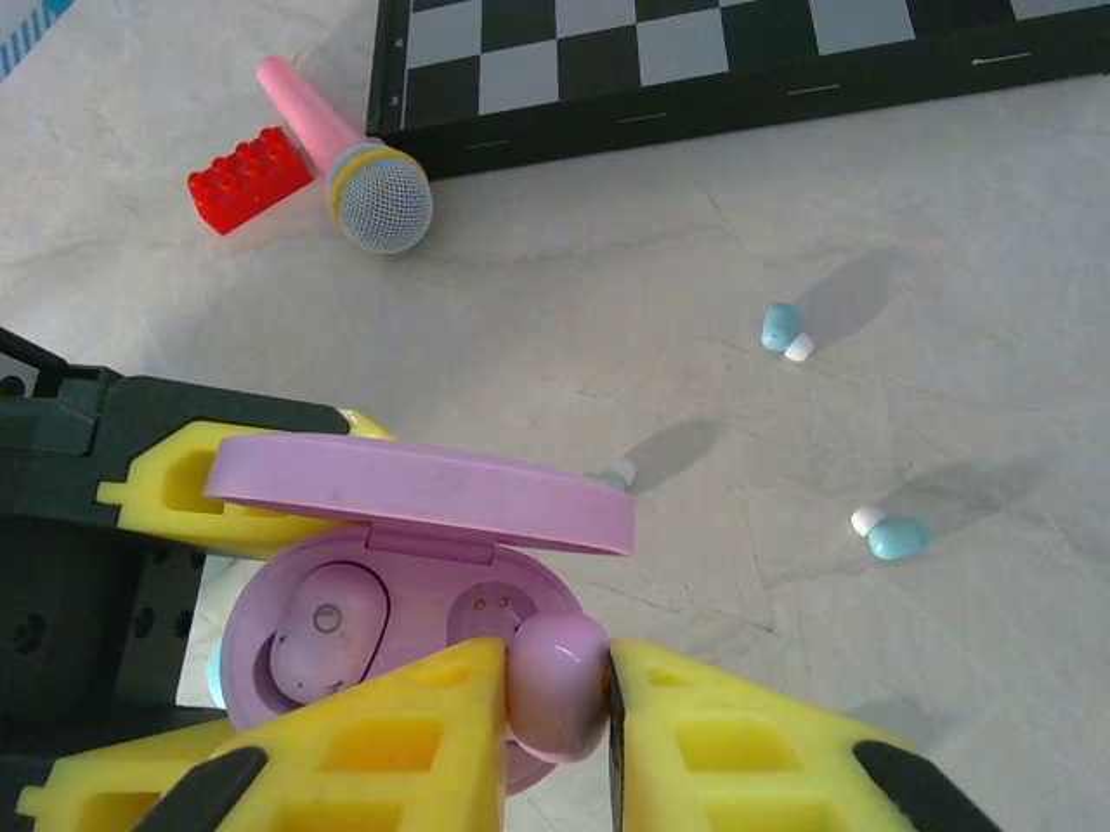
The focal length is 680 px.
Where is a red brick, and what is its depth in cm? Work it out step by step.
Pixel: (252, 179)
Edge pixels: (198, 210), (297, 149)
Size in the image = sqrt((297 - 198)^2 + (210 - 149)^2) = 116 px
Real size: about 6.5 cm
Distance from the camera = focal length * real size / size in the image = 680 * 6.5 / 116 = 38.1 cm
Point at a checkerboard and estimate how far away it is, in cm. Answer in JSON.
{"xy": [694, 52], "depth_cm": 31.7}
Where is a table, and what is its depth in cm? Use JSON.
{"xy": [833, 208], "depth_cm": 32.0}
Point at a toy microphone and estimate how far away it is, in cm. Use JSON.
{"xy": [337, 156], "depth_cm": 33.2}
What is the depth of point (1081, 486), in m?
0.26
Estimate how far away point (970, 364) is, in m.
0.28
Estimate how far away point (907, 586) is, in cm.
26.1
